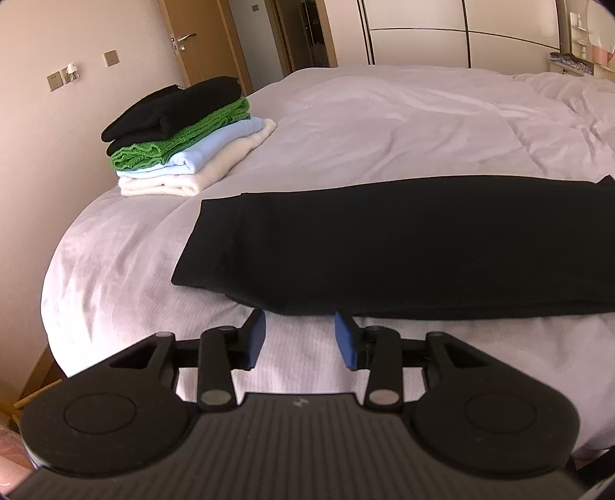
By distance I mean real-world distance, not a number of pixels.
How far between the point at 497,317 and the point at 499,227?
90mm

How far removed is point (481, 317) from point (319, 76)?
3.669 feet

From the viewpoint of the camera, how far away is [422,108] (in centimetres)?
59.5

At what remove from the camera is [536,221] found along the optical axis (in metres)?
0.214

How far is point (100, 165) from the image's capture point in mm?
1164

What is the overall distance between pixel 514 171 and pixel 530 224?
0.222 metres

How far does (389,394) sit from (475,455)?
0.028m

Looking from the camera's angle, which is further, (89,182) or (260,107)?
(89,182)

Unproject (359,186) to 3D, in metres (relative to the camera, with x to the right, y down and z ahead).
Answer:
(0.062, -0.068, 0.302)

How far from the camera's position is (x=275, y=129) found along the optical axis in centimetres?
60.9

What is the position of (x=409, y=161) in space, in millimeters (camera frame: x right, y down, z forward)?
(169, -138, 416)

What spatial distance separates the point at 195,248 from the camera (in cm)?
29.5

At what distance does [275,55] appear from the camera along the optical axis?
2519 mm

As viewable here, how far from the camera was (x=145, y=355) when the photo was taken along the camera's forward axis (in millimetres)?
81

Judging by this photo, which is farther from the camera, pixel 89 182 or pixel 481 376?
pixel 89 182

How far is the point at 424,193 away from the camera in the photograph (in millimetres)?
272

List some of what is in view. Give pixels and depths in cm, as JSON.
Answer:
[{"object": "garment", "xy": [403, 247], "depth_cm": 24.0}]

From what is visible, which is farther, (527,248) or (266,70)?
(266,70)
